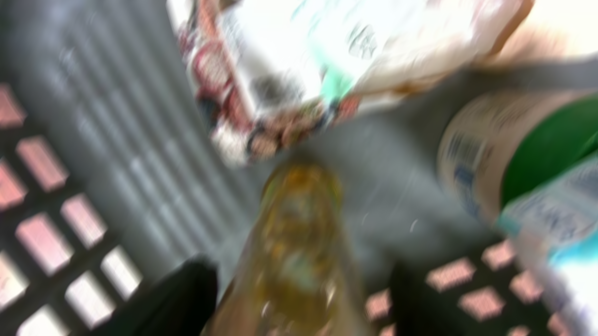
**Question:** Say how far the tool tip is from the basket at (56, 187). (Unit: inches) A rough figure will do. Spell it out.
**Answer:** five inches

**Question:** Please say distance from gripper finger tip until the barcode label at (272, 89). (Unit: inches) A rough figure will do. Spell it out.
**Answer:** three inches

